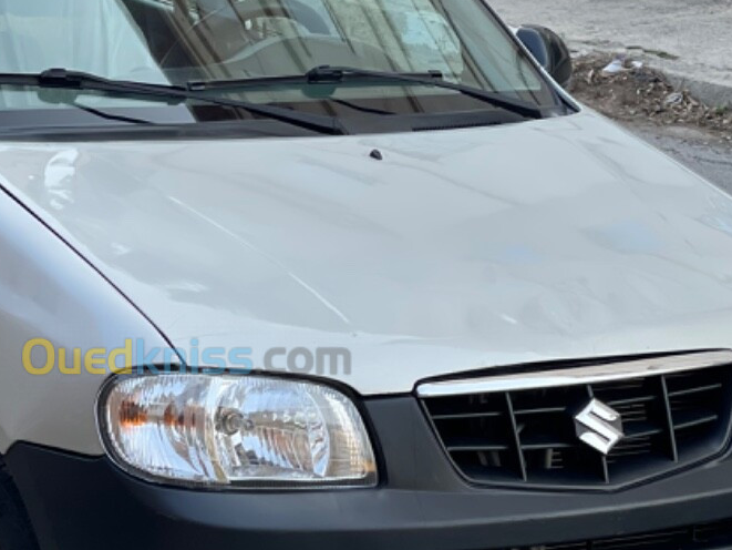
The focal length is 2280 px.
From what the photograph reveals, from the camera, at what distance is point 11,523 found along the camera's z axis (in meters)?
3.80

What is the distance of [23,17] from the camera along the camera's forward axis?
452 centimetres

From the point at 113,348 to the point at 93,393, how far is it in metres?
0.08

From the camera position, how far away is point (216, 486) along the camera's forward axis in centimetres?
364

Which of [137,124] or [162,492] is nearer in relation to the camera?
[162,492]

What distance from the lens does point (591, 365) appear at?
12.5 ft

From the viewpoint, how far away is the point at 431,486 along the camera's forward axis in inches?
145

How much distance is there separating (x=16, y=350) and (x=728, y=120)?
853 cm

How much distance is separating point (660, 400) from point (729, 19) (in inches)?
400

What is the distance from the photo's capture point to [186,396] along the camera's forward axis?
3.65 m

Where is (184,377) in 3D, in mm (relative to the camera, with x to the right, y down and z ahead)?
(-291, 164, 3645)

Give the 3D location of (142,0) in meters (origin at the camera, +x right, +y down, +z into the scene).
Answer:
(-0.46, -0.56, 4.68)

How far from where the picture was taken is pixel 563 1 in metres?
14.7

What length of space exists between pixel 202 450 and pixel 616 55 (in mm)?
9489

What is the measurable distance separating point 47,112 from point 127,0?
41 cm

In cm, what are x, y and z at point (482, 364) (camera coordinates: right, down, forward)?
(19, 15, 372)

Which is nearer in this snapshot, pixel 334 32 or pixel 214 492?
pixel 214 492

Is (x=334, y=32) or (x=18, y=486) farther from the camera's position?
(x=334, y=32)

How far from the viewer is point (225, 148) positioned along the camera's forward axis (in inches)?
169

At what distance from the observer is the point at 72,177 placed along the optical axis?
4093 millimetres

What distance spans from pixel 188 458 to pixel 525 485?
56 centimetres
